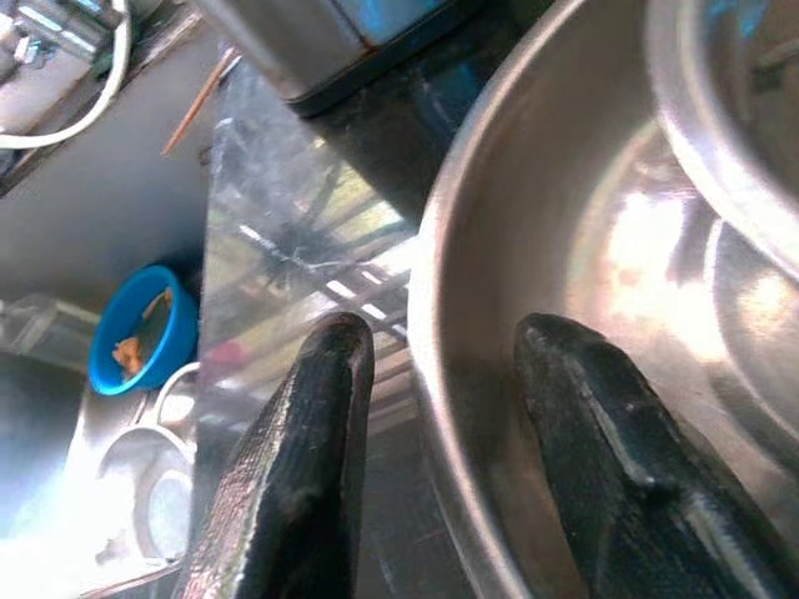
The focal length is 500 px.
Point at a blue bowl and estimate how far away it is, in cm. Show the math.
Position in the image: (120, 318)
Edge pixels: (91, 380), (188, 293)
Apparent size = √((188 - 91)² + (380 - 293)²) = 130 px
Physical size ≈ 15.9 cm
Depth = focal length · physical size / apparent size = 500 · 15.9 / 130 = 61.2 cm
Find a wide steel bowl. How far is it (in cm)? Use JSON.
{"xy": [567, 211], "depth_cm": 13.2}
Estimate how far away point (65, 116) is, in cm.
45.6
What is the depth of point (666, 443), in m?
0.059
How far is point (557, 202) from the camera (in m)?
0.132
